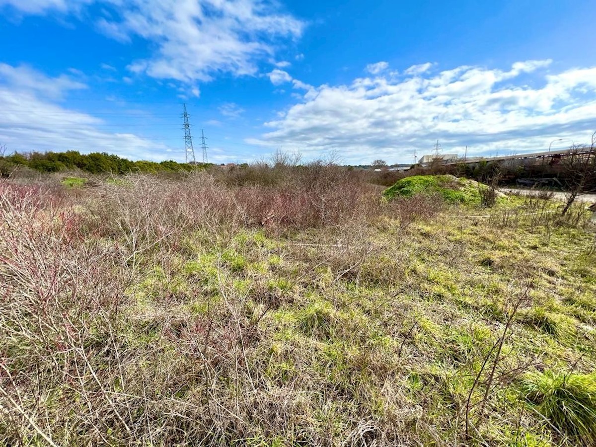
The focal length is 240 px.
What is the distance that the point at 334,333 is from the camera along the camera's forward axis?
2.61 meters

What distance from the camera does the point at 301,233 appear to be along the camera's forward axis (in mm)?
6477

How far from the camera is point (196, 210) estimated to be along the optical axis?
579 cm

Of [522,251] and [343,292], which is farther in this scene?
[522,251]

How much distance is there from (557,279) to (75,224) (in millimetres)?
7688

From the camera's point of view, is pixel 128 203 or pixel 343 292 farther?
pixel 128 203

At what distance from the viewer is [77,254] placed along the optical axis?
7.62ft

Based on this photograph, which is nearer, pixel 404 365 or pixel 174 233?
pixel 404 365

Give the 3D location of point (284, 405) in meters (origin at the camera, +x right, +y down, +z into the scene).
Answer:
(-0.09, 1.31, 1.72)

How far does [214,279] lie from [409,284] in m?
3.01

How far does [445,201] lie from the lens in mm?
10703

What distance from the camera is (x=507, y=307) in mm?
3074

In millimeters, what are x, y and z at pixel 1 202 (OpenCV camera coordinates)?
(-2545, -181, 2051)

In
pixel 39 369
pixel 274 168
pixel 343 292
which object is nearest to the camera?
pixel 39 369

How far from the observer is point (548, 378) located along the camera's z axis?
202cm

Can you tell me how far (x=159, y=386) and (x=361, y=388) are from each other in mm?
1615

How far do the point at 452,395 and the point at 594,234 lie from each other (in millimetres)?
7749

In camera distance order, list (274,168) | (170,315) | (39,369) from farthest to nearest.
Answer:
(274,168), (170,315), (39,369)

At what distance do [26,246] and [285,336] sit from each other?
8.19ft

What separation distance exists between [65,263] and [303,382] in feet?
7.39

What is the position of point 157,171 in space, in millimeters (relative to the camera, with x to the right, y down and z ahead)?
(-11022, -4077, 18750)

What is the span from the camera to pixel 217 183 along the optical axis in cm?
1164

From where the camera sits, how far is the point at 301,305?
10.4 feet
